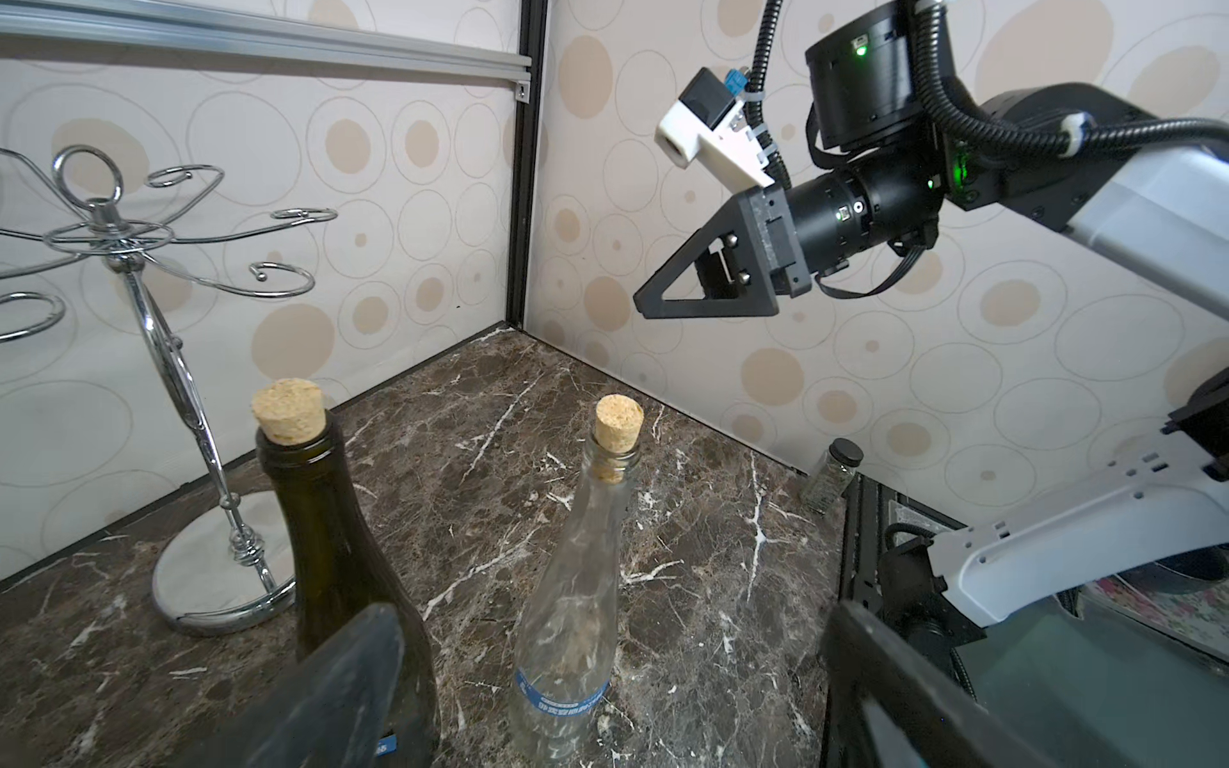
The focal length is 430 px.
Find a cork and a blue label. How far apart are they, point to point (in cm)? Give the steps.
Cork: at (288, 406), depth: about 16.0 cm
Blue label: at (565, 710), depth: about 29.5 cm
Difference in the image plane: about 22.1 cm
Depth difference = 29.5 - 16.0 = 13.5 cm
Distance = sqrt(difference in the image plane^2 + depth difference^2) = sqrt(22.1^2 + 13.5^2) = 25.9 cm
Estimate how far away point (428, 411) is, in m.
0.662
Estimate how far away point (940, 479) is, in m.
0.674
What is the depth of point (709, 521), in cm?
59.7
